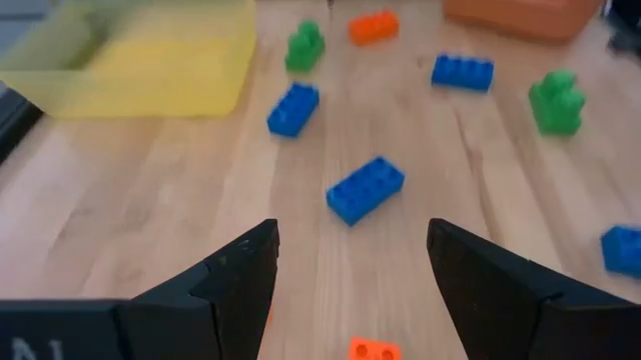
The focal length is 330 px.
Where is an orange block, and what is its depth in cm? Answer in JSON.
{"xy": [375, 26], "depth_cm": 43.2}
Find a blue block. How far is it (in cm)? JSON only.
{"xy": [355, 196], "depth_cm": 27.2}
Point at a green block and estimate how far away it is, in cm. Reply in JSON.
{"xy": [305, 50], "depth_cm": 40.6}
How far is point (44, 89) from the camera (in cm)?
34.4
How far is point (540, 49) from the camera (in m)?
0.41
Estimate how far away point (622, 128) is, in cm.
32.4
